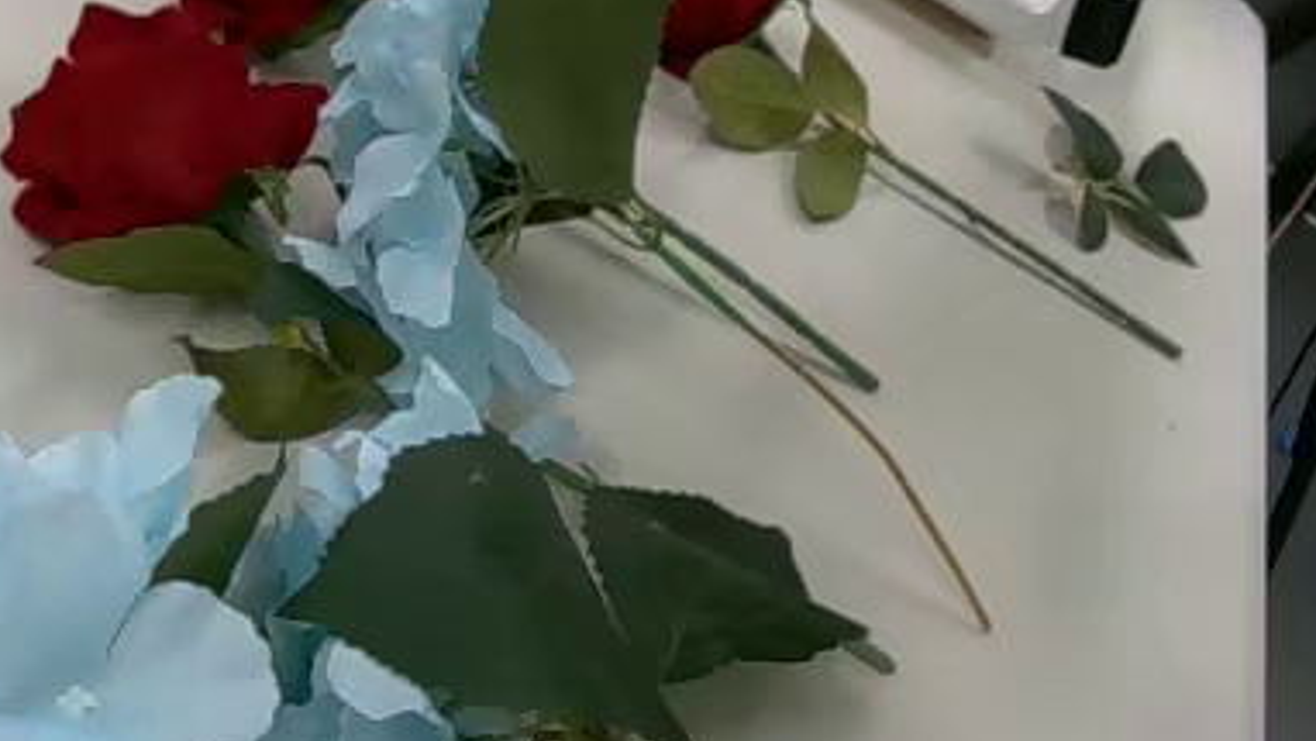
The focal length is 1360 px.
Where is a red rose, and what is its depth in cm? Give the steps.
Position in the image: (129, 118)
Edge pixels: (88, 237), (216, 45)
Span in pixels = √((216 − 88)² + (237 − 45)²) = 231 px
Real span ≈ 6.7 cm
Distance from the camera = focal length × real span / span in pixels = 1360 × 6.7 / 231 = 39.4 cm
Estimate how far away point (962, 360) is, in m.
0.56
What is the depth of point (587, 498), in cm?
38.9
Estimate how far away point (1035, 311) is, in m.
0.61
